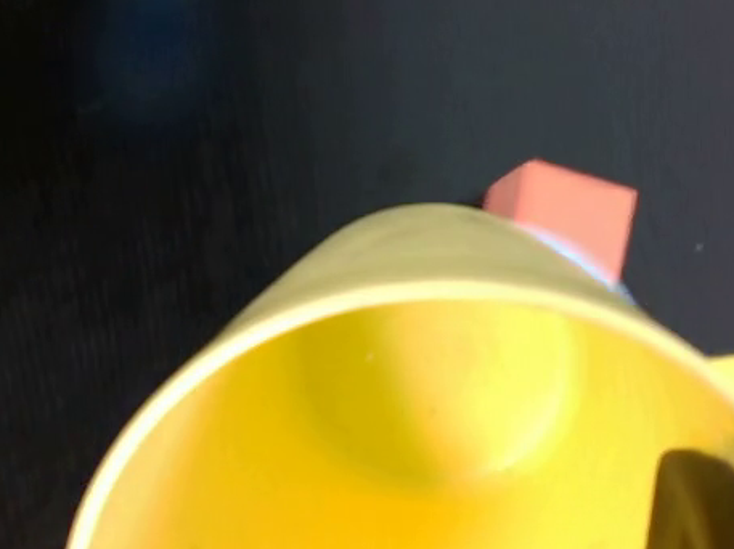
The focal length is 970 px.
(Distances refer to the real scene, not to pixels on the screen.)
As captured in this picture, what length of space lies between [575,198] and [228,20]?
0.120 meters

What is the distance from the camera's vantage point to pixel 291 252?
29.6 centimetres

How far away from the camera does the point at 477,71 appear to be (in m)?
0.316

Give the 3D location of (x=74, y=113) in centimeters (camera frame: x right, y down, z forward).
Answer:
(-8.7, -4.8, 28.7)

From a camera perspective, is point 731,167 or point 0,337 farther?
point 731,167

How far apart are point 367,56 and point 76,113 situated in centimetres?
9.2

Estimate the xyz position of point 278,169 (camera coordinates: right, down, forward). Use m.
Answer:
(-0.027, -0.033, 0.298)

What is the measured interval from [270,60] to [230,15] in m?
0.019

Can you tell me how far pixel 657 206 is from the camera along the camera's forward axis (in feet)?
1.069

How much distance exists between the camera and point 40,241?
11.03 inches

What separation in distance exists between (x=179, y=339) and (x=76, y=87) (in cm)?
8.2

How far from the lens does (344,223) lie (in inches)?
11.80

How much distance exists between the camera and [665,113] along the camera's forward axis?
33.1 centimetres

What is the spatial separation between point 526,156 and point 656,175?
4.6 cm

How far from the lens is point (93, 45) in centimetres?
29.1

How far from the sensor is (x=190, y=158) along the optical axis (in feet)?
0.960

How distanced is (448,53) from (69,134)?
122 millimetres

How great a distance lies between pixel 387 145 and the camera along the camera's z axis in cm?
30.6

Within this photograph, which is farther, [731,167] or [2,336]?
[731,167]

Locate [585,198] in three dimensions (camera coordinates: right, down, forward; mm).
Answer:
(63, -22, 283)
